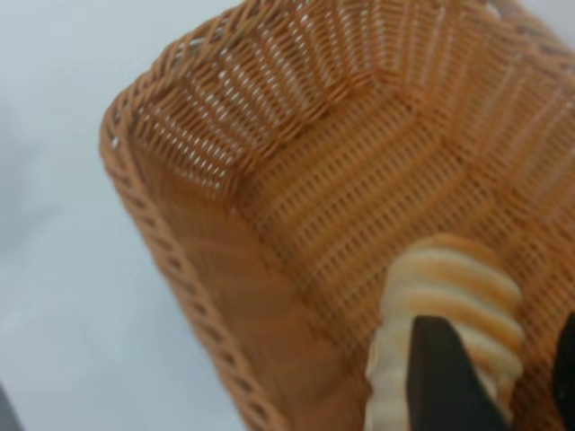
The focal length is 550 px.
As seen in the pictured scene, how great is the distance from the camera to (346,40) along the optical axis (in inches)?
12.59

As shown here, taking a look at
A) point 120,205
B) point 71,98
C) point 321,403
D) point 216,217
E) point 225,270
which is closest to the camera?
point 321,403

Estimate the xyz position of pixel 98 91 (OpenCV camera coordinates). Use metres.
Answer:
(-0.141, -0.099, 0.421)

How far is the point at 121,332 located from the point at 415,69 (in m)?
0.24

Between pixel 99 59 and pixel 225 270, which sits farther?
pixel 99 59

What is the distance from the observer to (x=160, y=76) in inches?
11.07

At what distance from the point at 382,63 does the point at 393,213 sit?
0.09 meters

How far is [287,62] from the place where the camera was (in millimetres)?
310

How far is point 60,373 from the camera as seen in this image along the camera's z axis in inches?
13.93

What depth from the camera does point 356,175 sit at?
1.099 ft

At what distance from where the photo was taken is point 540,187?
0.28 meters

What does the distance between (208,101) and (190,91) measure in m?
0.01

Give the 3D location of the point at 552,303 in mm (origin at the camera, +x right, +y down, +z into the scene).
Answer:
(141, 44, 289)

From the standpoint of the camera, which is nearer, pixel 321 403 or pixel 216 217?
pixel 321 403

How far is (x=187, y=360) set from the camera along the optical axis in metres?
0.34

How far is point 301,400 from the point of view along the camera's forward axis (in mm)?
250

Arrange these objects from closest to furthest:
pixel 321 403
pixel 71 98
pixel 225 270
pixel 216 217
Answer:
1. pixel 321 403
2. pixel 225 270
3. pixel 216 217
4. pixel 71 98

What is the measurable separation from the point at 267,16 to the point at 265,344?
16.6cm

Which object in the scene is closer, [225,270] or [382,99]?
[225,270]

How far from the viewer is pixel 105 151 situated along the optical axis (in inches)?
10.85

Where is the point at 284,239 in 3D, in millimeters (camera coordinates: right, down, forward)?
(1, 12, 335)

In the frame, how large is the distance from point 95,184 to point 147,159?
12.1 centimetres

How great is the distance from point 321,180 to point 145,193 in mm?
116
